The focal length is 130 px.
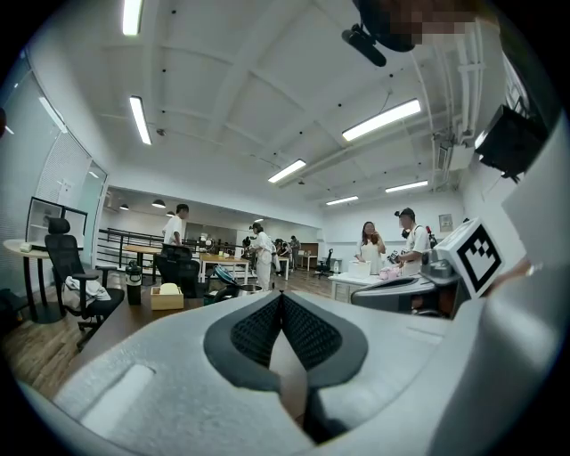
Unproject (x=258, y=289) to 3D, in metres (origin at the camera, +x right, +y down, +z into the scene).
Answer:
(-0.096, 0.255, 0.506)

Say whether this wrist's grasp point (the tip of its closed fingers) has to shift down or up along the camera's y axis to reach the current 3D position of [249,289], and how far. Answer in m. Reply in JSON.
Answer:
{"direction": "down", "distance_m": 0.200}

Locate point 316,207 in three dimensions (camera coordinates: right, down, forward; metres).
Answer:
(1.673, -0.920, 6.440)

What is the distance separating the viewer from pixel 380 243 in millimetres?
1886

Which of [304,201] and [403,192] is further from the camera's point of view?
[304,201]

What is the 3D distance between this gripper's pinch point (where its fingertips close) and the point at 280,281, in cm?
427.7

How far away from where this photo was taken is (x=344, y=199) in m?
4.417

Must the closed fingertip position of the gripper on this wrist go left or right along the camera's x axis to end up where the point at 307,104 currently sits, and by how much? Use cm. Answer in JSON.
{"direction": "right", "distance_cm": 47.1}

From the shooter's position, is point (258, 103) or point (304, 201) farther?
point (304, 201)

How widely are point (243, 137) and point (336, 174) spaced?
300.0 cm

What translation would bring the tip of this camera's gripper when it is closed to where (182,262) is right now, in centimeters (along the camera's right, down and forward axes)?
(-101.7, 31.6, 103.3)

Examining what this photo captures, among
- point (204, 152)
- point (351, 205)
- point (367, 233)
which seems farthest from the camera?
point (351, 205)

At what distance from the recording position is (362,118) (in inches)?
81.00

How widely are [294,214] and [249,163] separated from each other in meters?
2.650

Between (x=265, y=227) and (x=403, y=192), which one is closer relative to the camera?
(x=403, y=192)

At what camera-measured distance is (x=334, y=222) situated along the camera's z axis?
597.6 centimetres

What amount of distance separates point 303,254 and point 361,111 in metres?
5.737

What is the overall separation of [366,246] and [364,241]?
11.5 centimetres

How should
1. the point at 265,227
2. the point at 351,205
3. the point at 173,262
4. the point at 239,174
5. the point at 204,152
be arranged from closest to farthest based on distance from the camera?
the point at 173,262 → the point at 204,152 → the point at 239,174 → the point at 351,205 → the point at 265,227

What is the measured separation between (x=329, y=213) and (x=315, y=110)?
4.697 meters

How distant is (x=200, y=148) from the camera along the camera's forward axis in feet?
10.357

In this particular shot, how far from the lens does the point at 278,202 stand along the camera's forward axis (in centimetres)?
511.7

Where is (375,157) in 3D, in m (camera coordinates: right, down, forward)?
(2.498, -1.849, 2.962)

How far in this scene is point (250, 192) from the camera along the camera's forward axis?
175.49 inches

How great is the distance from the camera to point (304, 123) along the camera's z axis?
2493 millimetres

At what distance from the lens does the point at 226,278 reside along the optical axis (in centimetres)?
42.6

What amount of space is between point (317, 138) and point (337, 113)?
802 millimetres
